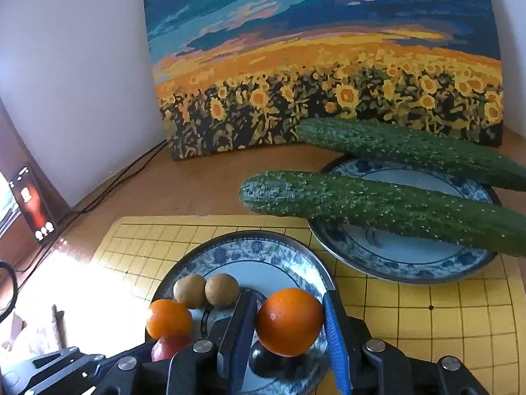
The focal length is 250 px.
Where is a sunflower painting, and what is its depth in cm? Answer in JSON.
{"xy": [259, 43], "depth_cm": 25.2}
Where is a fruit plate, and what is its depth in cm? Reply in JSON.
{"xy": [266, 261], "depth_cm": 19.8}
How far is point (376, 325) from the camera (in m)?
0.154
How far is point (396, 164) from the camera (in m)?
0.226
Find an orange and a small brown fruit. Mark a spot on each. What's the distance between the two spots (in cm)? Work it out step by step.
Orange: at (289, 321), depth ≈ 10.6 cm
Small brown fruit: at (222, 289), depth ≈ 17.0 cm
Gap in the image plane ≈ 4.7 cm
Depth gap = 17.0 − 10.6 = 6.4 cm
Distance = √(gap in the image plane² + depth gap²) = √(4.7² + 6.4²) = 7.9 cm
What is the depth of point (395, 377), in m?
0.061
